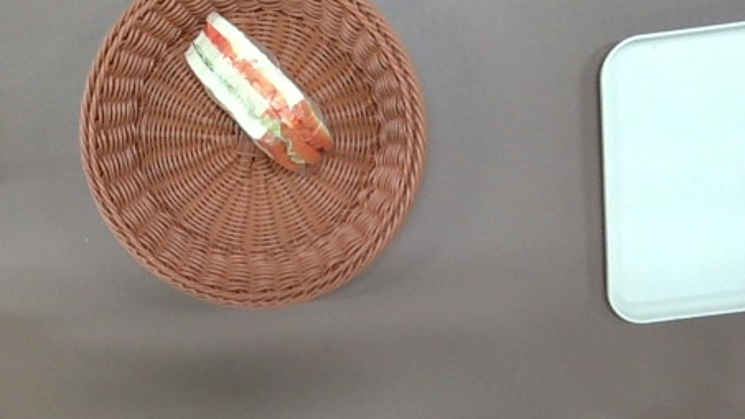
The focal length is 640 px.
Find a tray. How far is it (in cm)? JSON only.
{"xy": [716, 111], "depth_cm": 57.6}
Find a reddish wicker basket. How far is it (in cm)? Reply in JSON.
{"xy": [236, 230], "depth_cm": 59.8}
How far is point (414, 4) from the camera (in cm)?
56.6
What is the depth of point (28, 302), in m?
0.634
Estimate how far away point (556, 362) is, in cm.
63.1
